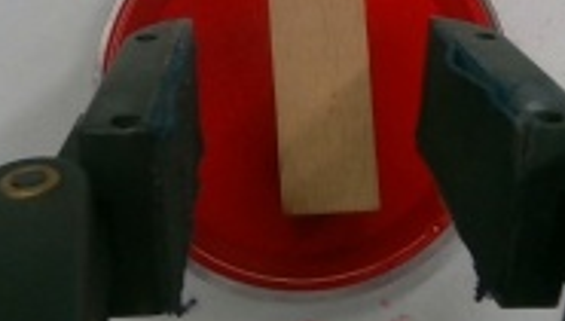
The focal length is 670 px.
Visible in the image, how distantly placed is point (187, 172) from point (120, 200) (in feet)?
0.06

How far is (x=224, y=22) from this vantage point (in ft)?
0.42

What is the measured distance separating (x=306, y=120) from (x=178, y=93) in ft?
0.08

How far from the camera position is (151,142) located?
0.07 m

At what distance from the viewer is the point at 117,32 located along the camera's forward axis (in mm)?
127

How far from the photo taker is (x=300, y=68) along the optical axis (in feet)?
0.34

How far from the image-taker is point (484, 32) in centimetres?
9.8

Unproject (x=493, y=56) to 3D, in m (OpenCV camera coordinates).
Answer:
(0.029, -0.014, 0.090)

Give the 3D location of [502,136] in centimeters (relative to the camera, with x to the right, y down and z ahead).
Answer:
(2.6, -0.3, 8.0)

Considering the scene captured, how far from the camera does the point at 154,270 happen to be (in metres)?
0.08

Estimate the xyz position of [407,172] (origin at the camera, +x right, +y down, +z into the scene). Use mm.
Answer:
(23, 2, 126)

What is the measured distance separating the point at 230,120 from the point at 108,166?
0.05 metres

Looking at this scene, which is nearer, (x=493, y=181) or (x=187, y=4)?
(x=493, y=181)

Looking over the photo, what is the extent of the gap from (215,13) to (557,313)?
92mm

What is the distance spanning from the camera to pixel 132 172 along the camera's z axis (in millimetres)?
76

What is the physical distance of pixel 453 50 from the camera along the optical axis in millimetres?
94

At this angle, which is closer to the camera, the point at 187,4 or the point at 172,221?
the point at 172,221

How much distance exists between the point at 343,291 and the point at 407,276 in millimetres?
14

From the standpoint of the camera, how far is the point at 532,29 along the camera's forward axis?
13.8 centimetres

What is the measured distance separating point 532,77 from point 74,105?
0.10 m
